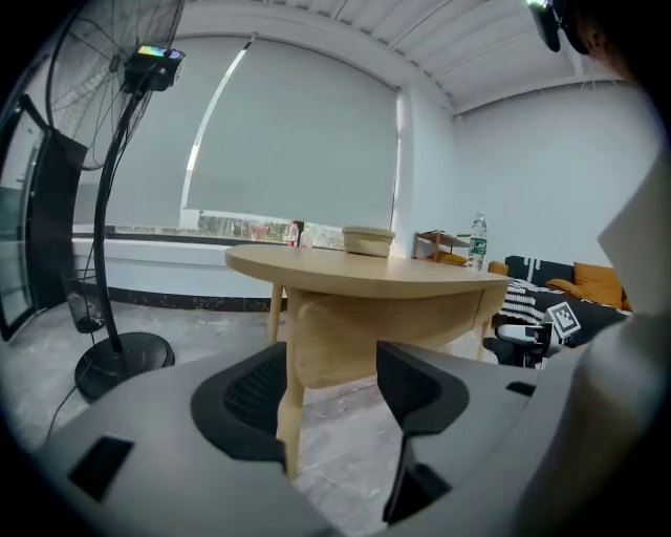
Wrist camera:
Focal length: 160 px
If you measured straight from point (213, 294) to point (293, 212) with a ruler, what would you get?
about 0.844 m

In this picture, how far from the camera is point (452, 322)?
about 0.262 m

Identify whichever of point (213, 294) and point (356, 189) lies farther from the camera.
point (356, 189)

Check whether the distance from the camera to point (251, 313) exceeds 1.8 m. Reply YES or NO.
NO

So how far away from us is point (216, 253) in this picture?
about 0.865 m

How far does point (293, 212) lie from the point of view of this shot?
about 1.224 m

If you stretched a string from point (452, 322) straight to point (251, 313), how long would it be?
about 1.138 m

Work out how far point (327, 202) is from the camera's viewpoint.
about 1.332 m

